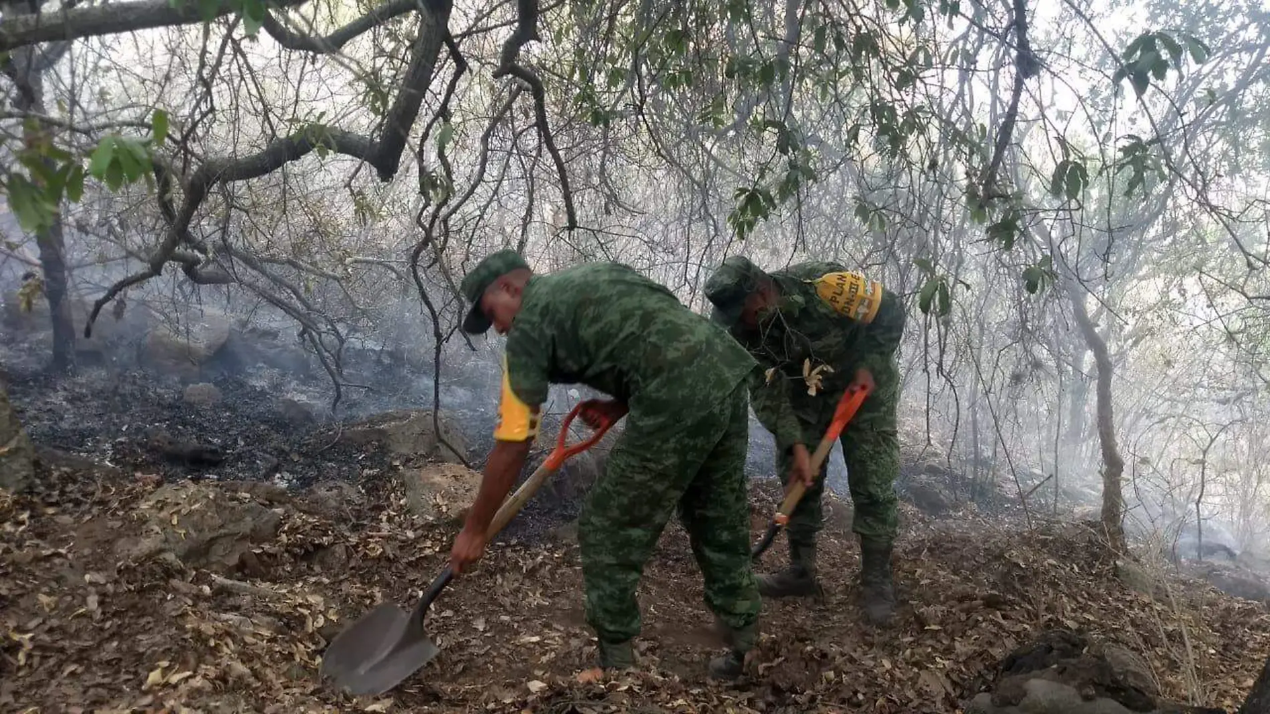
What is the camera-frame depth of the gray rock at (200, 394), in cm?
664.6
